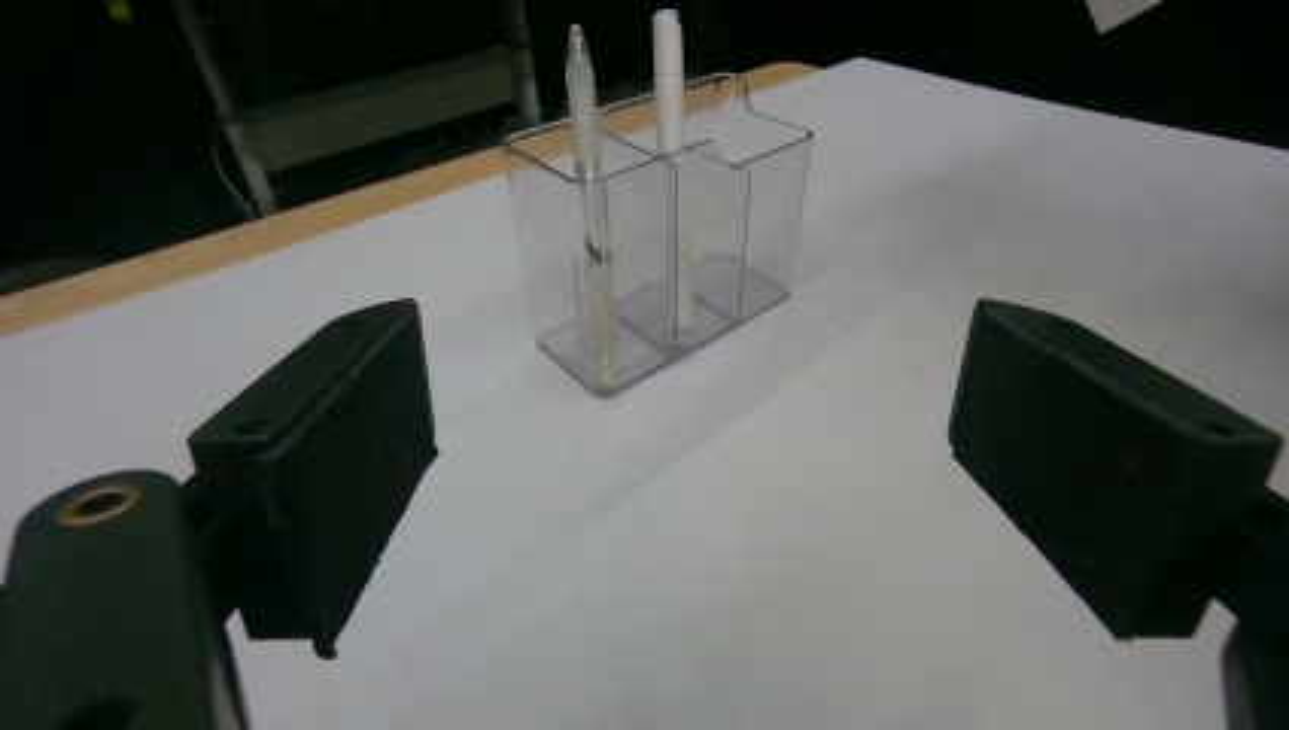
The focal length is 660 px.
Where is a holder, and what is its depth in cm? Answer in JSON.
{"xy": [691, 214], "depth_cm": 26.7}
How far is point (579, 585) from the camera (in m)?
0.22
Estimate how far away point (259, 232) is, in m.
0.47
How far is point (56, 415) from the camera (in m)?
0.30
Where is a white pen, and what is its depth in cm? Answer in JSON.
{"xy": [597, 314], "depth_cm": 26.7}
